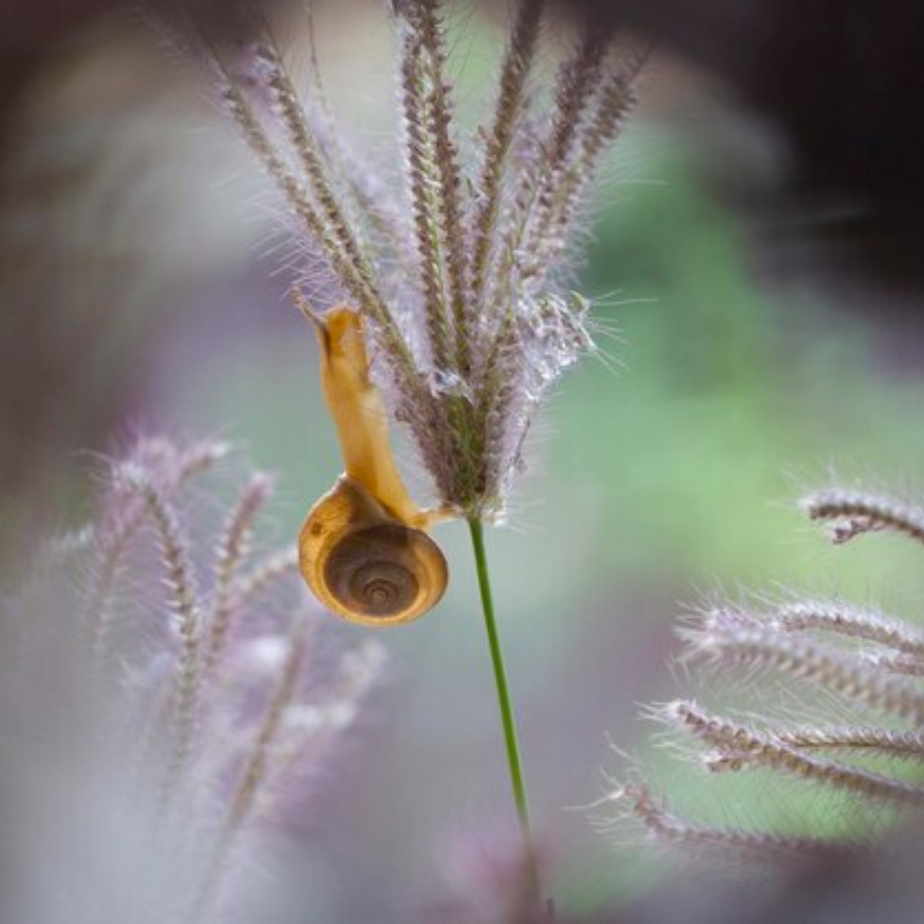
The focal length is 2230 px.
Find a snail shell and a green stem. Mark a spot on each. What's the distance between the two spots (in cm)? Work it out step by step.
Snail shell: at (368, 559), depth ≈ 22.1 cm
Green stem: at (504, 707), depth ≈ 21.6 cm
Offset across the image ≈ 1.9 cm
Depth offset = 22.1 - 21.6 = 0.5 cm
Total distance = √(offset across the image² + depth offset²) = √(1.9² + 0.5²) = 2.0 cm
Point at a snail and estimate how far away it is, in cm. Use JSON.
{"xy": [366, 499], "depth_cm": 22.4}
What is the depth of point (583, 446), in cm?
26.7
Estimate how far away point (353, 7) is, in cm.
25.5
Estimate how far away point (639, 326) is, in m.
0.265
